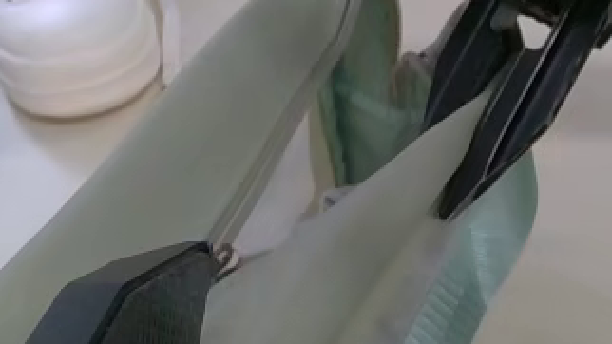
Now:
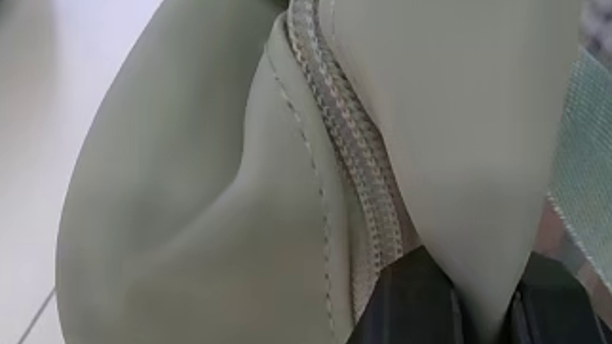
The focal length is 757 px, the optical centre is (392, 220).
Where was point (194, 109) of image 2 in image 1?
out of view
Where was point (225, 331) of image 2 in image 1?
out of view
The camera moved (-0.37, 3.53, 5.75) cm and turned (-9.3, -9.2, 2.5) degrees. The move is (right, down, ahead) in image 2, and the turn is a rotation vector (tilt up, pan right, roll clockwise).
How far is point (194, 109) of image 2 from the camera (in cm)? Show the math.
In image 1: out of view, so can't triangulate
Depth ≈ 11.0 cm
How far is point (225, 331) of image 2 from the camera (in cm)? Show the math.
In image 1: out of view, so can't triangulate
Depth ≈ 10.8 cm
